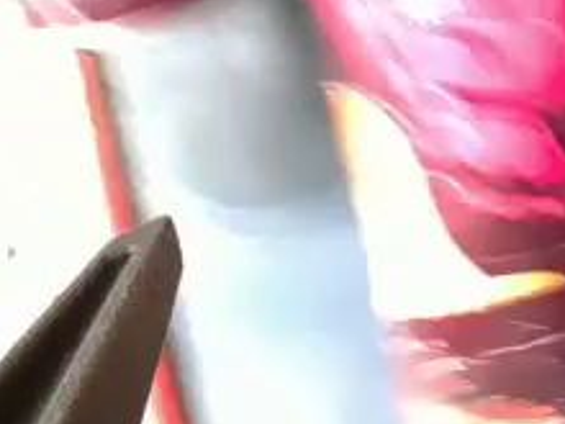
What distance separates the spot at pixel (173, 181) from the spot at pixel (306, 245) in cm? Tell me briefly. Roughly 5.1 centimetres.
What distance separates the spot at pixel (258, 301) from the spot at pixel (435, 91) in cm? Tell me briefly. Roughly 15.4 centimetres.
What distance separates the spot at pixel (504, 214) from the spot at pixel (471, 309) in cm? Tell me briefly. Roughly 1.8 centimetres.
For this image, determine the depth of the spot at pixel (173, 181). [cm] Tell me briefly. The depth is 26.6 centimetres.
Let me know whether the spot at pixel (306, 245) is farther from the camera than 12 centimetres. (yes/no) yes
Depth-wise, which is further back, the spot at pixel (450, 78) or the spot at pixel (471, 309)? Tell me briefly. The spot at pixel (471, 309), it's more distant.
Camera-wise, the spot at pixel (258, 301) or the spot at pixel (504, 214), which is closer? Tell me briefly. Going with the spot at pixel (504, 214).
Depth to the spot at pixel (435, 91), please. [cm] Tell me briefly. It's 8.0 centimetres away.
